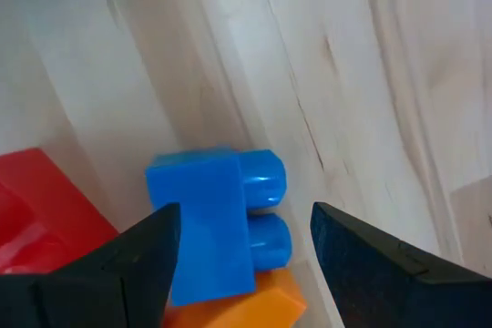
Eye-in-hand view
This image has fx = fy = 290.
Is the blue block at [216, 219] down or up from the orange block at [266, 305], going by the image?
Up

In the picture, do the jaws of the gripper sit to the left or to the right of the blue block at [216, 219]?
Right

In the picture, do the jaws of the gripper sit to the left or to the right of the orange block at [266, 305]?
Left

